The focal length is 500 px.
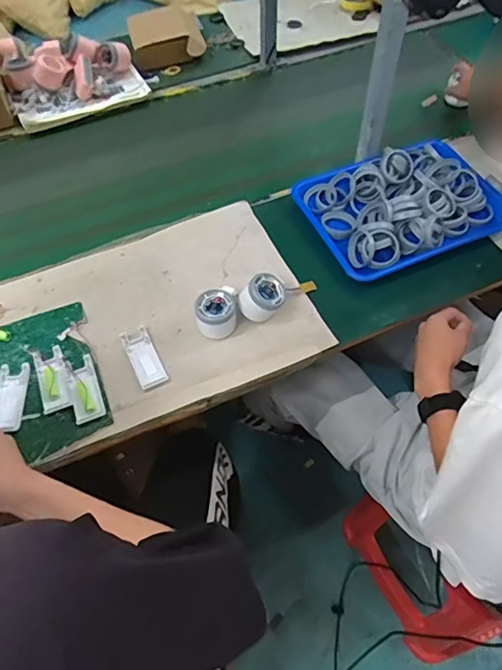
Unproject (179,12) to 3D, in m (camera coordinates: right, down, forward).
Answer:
(-0.175, -0.786, 1.222)

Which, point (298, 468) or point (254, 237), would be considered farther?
point (298, 468)

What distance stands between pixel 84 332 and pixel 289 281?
0.34m

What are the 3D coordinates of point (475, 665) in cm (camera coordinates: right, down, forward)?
(52.0, 76.7, 116.3)

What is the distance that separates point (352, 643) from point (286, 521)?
1.067 feet

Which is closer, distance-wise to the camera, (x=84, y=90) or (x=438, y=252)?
(x=438, y=252)

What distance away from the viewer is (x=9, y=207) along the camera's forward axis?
987mm

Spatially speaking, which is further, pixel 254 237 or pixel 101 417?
pixel 254 237

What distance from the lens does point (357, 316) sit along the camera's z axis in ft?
2.66

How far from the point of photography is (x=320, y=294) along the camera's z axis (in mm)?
831

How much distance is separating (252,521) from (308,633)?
297 mm

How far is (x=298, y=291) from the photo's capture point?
0.81 meters

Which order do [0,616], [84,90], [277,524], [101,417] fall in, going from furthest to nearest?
[277,524] → [84,90] → [101,417] → [0,616]

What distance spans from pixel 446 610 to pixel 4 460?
97.5cm

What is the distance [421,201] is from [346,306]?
0.25m

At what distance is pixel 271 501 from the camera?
1.41m

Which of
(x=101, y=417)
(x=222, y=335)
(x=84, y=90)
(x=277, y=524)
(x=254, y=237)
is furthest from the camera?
(x=277, y=524)

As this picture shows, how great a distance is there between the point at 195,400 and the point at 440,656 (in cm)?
93.6

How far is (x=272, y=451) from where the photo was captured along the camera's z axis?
1.46 meters

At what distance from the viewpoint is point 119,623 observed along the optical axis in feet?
0.96

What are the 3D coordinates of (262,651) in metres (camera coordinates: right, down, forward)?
(0.027, 0.735, 1.164)

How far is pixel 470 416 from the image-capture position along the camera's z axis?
0.45m

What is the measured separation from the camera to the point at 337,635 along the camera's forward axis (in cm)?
120.2
